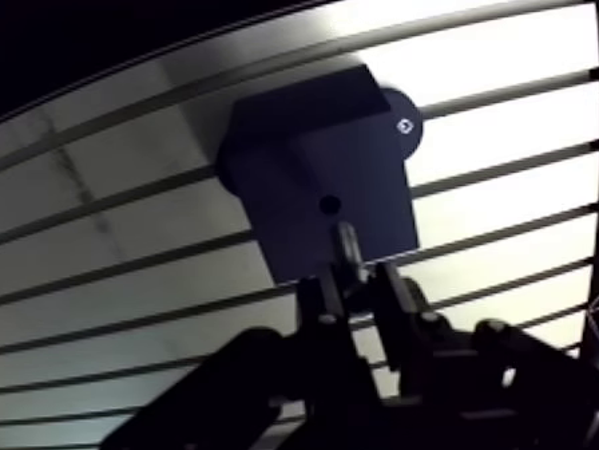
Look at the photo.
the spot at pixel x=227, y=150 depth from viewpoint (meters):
0.219
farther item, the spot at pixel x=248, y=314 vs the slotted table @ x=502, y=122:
spot at pixel x=248, y=314
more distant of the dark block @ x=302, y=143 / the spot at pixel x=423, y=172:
spot at pixel x=423, y=172
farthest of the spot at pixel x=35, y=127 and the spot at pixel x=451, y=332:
spot at pixel x=35, y=127
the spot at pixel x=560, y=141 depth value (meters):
0.294
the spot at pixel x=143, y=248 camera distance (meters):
0.325
